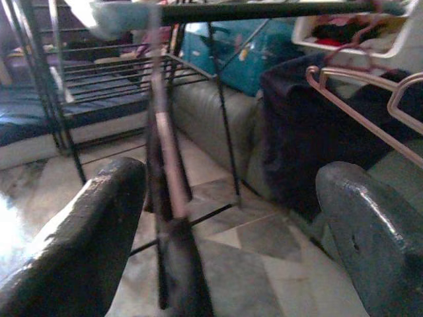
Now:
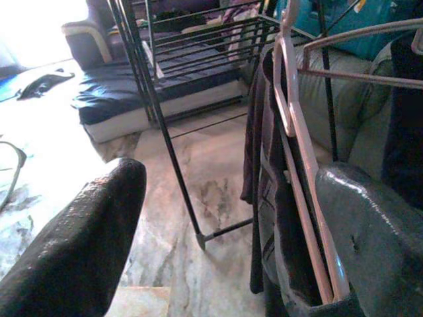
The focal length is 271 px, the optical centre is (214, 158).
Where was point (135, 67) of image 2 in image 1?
[41, 93]
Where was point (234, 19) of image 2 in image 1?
[146, 55]
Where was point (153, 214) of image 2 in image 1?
hidden
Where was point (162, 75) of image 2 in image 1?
[72, 101]
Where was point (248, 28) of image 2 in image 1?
[158, 63]
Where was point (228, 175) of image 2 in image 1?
hidden
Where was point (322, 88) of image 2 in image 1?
[221, 118]
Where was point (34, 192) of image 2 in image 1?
out of view
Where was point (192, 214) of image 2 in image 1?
hidden
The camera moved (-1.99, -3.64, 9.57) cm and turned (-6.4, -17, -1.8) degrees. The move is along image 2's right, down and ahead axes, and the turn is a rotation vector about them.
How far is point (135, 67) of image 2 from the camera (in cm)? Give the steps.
In image 1: (41, 93)
Lens distortion: small
Without the rotation = (41, 93) rotated by (6.4, 17, 1.8) degrees = (137, 67)
Shift in x = 137 - 135 = 2 px, too small to triangulate
Estimated depth ≈ 112.3 cm
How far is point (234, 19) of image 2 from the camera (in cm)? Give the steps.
In image 1: (146, 55)
Lens distortion: small
Without the rotation = (146, 55) rotated by (6.4, 17, 1.8) degrees = (230, 21)
Shift in x = 230 - 234 = -4 px, too small to triangulate
Estimated depth ≈ 133.5 cm
